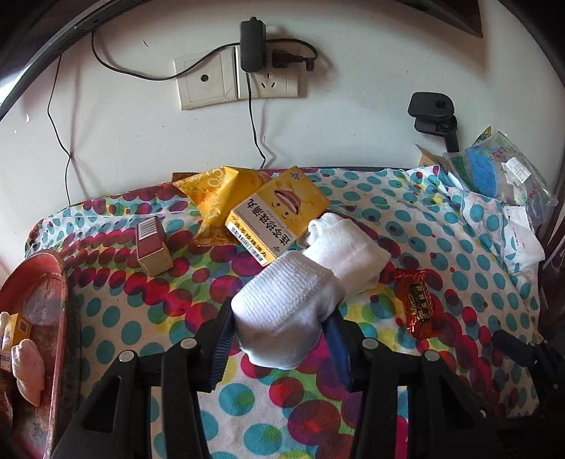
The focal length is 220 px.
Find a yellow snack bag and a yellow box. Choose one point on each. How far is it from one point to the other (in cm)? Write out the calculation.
Yellow snack bag: pixel (208, 195), depth ≈ 22.7 cm
Yellow box: pixel (269, 220), depth ≈ 17.1 cm
Offset across the image ≈ 7.8 cm
Depth offset = 22.7 − 17.1 = 5.6 cm
Distance = √(offset across the image² + depth offset²) = √(7.8² + 5.6²) = 9.6 cm
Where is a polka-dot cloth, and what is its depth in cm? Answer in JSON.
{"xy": [299, 413], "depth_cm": 11.1}
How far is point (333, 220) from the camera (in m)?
0.170
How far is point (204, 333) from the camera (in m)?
0.079
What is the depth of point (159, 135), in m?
0.272
